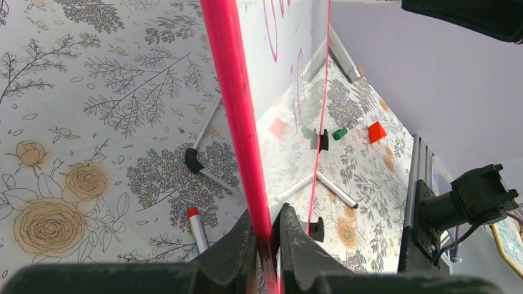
How far ahead of your fingertips is the marker seen at <197, 229>, counting only the way the gripper faces? -> Approx. 2.0 inches.
Lateral shift needed to align the end effector with the marker seen at <197, 229>? -> Left 2.4 inches.
